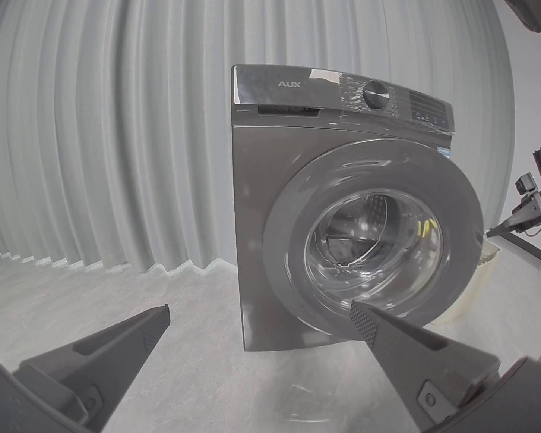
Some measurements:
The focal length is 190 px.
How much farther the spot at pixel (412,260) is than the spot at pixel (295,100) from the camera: 202 mm.
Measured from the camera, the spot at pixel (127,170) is 787 mm away.
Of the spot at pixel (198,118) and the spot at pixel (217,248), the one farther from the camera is the spot at pixel (217,248).
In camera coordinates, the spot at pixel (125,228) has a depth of 852 mm.
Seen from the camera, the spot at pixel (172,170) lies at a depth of 868 mm.
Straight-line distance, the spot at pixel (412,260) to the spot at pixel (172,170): 1053 mm.
